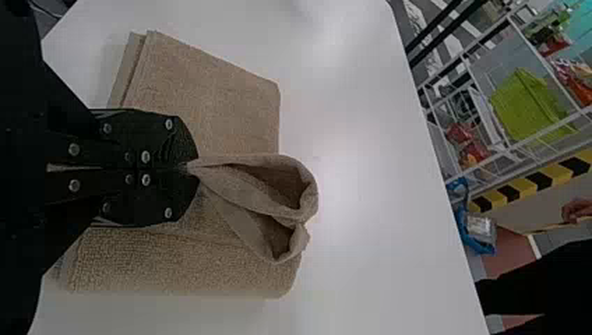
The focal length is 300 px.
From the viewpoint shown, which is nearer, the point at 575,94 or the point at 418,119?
the point at 418,119

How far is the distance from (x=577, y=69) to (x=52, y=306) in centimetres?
178.2

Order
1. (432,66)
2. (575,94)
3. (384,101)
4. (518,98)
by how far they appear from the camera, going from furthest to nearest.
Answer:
(432,66)
(518,98)
(575,94)
(384,101)

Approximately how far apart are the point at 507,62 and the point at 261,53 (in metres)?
1.954

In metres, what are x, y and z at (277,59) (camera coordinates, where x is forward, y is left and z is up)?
(0.471, 0.036, 0.166)

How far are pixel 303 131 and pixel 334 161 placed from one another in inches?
2.32

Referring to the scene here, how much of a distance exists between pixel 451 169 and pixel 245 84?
1.765 meters

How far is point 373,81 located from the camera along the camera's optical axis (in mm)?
606

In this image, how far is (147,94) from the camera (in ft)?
0.933

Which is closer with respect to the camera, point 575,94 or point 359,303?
point 359,303

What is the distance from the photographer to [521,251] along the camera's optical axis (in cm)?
239.6

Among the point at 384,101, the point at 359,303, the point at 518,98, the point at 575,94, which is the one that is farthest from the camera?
the point at 518,98

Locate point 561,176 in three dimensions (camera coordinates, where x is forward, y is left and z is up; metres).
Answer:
(1.801, -1.568, -0.062)

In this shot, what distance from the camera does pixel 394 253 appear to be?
0.395m

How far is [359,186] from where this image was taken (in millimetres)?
425

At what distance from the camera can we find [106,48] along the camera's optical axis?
0.319 m

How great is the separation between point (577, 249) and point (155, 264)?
3.984 feet

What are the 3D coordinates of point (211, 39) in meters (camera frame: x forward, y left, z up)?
(0.412, 0.122, 0.173)

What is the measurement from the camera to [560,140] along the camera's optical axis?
58.59 inches

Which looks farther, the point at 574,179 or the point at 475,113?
the point at 475,113

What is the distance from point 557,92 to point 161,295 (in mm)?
1811

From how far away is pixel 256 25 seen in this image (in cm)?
48.5

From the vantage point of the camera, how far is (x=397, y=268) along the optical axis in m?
0.384
